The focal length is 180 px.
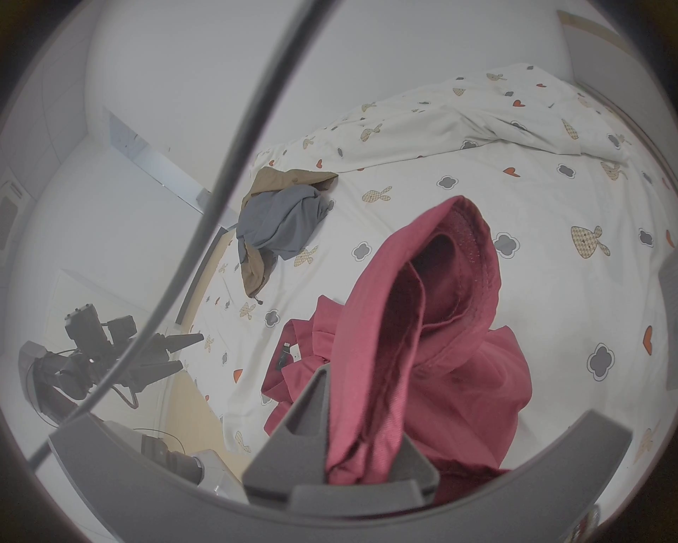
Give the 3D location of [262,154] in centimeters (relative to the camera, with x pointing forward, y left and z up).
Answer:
(102.6, 49.7, 76.5)

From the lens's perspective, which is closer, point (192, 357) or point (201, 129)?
point (192, 357)

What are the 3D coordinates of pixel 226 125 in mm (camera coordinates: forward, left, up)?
(939, 782, 1015)

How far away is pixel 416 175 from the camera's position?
407mm

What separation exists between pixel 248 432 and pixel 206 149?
183.2 centimetres

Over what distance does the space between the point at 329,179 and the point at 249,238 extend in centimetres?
33.4

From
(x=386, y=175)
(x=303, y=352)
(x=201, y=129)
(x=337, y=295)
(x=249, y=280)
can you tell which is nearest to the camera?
(x=303, y=352)

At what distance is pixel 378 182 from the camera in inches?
18.66

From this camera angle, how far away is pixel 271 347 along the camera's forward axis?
39.5 cm

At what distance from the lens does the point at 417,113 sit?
1.268 feet

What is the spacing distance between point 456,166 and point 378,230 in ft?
0.822

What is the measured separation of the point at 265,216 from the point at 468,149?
582 mm

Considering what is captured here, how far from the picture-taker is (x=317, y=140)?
74.8 cm

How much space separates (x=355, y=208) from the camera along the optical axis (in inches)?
18.39

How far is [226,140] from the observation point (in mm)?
1054

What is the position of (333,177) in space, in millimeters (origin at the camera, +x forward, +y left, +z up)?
(593, 15, 326)

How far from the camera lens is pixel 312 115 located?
0.823 meters

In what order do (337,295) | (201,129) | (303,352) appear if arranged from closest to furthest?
(303,352)
(337,295)
(201,129)

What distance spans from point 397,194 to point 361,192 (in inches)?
4.67

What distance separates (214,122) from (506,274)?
170.0 centimetres

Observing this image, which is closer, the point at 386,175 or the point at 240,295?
the point at 386,175

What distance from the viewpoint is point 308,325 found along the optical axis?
32.3cm

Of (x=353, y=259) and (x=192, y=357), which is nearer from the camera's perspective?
(x=353, y=259)
